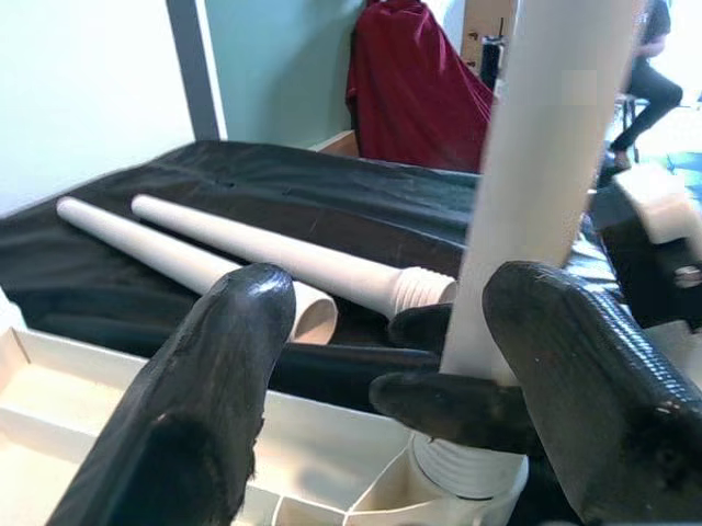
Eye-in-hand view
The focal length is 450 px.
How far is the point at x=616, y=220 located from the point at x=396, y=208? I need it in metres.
0.420 m
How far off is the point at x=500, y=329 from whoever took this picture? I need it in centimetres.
9.9 cm
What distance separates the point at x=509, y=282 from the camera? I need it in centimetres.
9.5 cm
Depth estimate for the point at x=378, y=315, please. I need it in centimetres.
36.3 cm
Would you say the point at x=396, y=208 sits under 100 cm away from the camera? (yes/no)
yes
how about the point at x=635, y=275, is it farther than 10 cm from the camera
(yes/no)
yes
